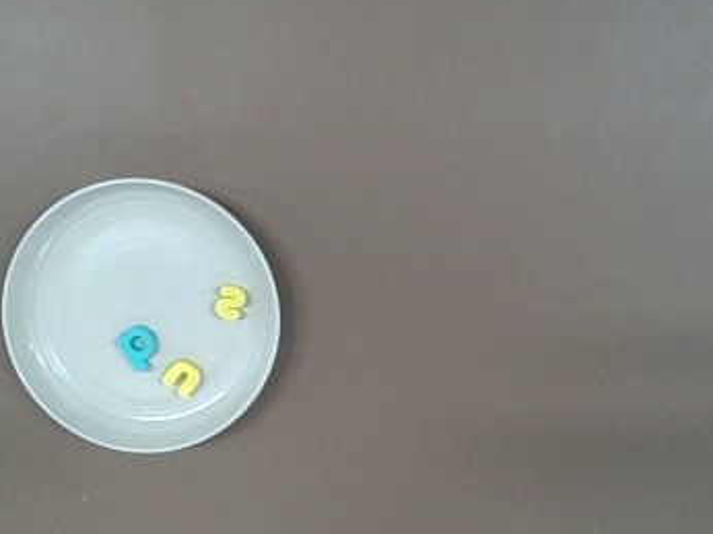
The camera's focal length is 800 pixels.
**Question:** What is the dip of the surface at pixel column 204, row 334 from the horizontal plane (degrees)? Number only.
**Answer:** 2

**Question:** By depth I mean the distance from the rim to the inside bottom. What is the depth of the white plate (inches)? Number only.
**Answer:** 0.6

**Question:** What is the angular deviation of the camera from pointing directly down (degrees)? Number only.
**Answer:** 8

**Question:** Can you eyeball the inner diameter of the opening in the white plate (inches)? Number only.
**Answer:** 7.3

